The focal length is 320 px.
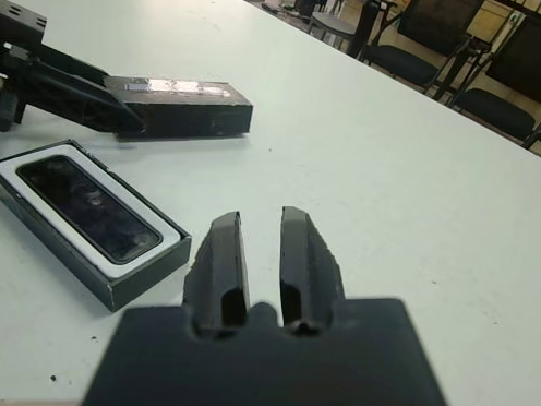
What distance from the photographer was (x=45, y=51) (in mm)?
217

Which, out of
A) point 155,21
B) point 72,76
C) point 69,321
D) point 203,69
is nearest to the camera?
point 69,321

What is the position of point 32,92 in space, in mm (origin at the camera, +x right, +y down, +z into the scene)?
(-148, -69, 206)

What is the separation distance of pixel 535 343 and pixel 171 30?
1.705 feet

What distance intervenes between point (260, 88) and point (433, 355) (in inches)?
12.92

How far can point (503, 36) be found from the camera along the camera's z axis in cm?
225.6

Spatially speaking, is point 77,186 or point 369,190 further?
point 369,190

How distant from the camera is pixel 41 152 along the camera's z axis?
0.19 metres

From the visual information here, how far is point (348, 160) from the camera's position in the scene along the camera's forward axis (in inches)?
12.79

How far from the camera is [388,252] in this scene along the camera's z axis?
237 millimetres

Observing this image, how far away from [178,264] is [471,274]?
0.715 ft

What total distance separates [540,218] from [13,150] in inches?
18.92

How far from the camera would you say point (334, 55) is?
1.930 ft

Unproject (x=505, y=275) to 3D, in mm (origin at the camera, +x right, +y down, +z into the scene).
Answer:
(189, 58, 255)

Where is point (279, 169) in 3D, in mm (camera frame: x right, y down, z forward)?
(8, -28, 280)

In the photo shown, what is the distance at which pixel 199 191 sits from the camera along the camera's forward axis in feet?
0.76

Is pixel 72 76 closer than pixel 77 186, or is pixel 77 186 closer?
pixel 77 186

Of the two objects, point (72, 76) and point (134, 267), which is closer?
point (134, 267)

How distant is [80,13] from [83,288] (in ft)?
1.34

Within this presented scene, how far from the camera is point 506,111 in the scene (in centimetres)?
197.4

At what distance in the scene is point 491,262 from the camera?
0.26m

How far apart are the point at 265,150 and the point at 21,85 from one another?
178mm

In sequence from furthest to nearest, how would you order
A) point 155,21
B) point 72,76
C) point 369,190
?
point 155,21 > point 369,190 > point 72,76
